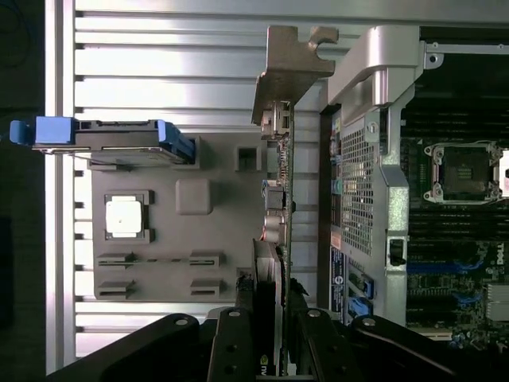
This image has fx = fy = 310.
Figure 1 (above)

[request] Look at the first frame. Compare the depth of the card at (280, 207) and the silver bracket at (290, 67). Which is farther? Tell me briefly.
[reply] Looks like the card.
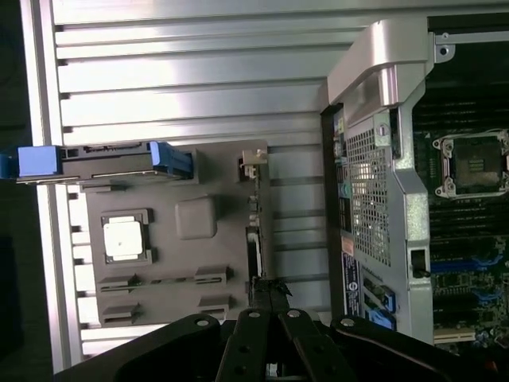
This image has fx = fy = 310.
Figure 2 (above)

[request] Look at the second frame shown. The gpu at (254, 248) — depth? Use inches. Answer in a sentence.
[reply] The camera is 11.8 in from the gpu at (254, 248).
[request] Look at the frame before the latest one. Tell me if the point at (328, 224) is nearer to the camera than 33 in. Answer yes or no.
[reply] Yes.
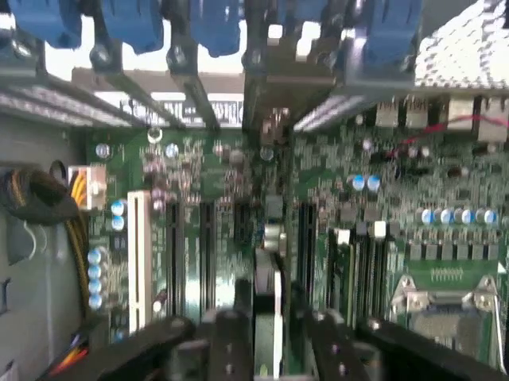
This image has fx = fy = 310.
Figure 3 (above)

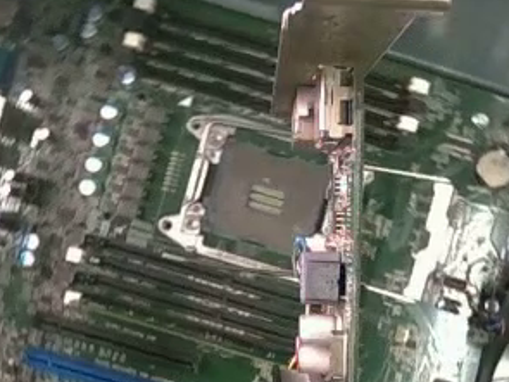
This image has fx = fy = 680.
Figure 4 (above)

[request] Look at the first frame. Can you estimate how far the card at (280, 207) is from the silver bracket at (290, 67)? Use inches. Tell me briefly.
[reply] Somewhere around 2.4 in.
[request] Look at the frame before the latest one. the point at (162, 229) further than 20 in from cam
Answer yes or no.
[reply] No.
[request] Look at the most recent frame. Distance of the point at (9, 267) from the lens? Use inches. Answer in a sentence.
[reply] I'd estimate 14.5 in.
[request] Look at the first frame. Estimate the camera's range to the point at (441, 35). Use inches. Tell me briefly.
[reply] Roughly 9.0 in.
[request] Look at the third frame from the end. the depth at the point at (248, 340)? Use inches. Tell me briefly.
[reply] 3.5 in or so.
